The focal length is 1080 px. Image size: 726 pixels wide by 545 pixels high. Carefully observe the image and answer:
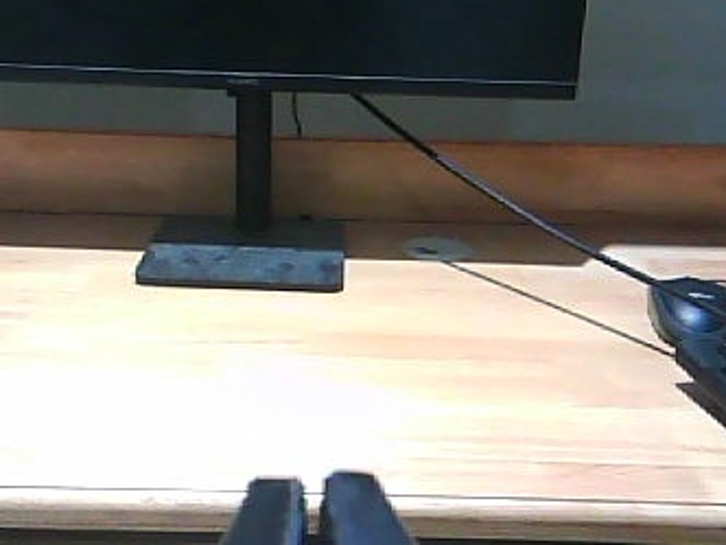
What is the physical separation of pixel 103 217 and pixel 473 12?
1.298 feet

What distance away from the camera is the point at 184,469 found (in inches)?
23.58

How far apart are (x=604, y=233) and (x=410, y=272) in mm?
234

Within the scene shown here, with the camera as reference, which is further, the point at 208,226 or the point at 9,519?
the point at 208,226

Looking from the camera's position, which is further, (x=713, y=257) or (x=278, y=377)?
(x=713, y=257)

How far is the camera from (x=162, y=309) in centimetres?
80.5

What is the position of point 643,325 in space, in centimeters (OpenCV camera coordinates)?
(21.6, 4.0, 84.5)

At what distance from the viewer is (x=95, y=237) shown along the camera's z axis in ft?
3.13

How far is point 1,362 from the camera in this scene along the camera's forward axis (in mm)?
701

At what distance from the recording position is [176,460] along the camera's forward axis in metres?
0.60

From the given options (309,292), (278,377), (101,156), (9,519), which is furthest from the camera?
(101,156)

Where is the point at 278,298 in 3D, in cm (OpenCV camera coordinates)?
(-6.5, 2.1, 84.6)

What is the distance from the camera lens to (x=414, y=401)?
696 millimetres

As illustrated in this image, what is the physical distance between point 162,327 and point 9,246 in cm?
23.0

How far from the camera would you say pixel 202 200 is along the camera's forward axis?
1.03 m

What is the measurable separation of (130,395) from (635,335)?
0.38m

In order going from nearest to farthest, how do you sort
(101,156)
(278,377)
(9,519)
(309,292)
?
(9,519) < (278,377) < (309,292) < (101,156)

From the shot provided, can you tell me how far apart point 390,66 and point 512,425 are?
1.092ft

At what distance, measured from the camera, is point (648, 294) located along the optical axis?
2.965 feet

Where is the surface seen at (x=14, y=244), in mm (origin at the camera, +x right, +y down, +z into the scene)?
(-302, -25, 932)

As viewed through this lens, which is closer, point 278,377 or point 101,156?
point 278,377

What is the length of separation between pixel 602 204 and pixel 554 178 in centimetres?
5.6

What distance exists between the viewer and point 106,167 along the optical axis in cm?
102.1
